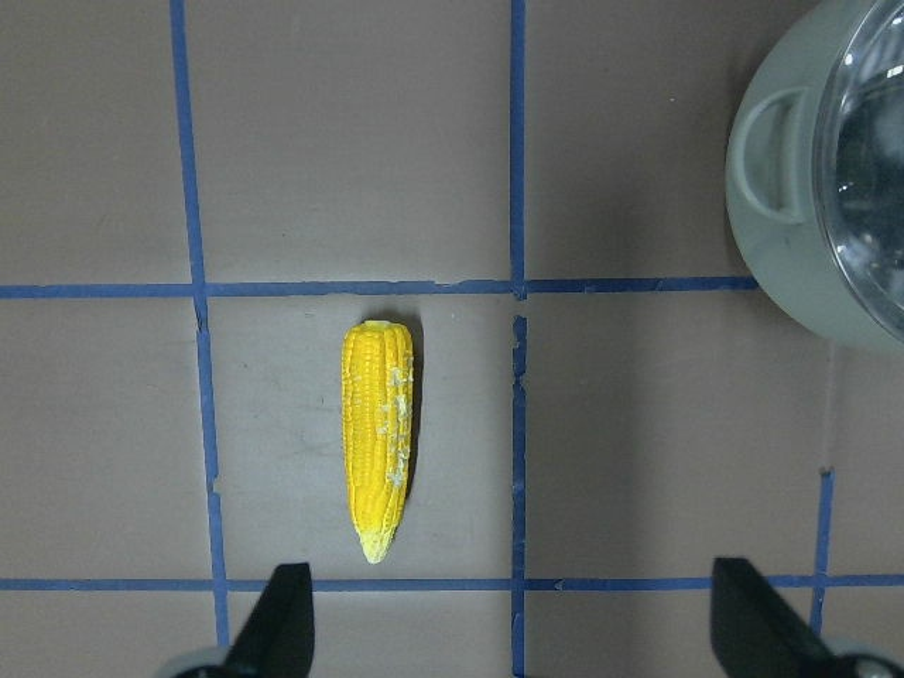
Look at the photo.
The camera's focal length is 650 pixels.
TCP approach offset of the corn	29.6 cm
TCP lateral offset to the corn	6.7 cm left
